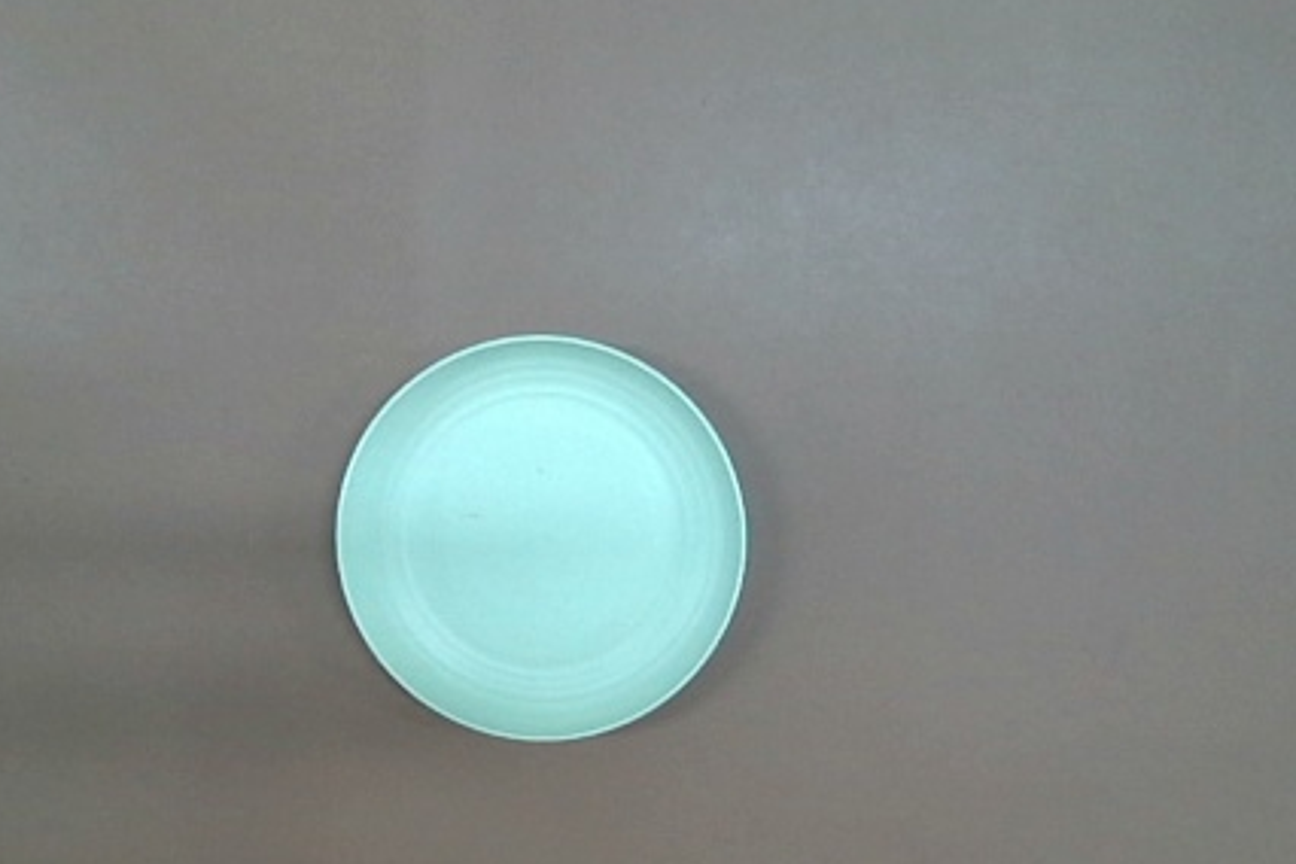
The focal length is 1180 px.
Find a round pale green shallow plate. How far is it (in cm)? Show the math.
Location: (540, 530)
Edges: (339, 538), (746, 538)
Apparent size = 746 - 339 = 407 px
True size: about 22.4 cm
Distance = focal length * true size / apparent size = 1180 * 22.4 / 407 = 64.9 cm
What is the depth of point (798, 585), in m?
0.666
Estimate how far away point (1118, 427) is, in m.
0.641
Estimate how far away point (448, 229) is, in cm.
63.7
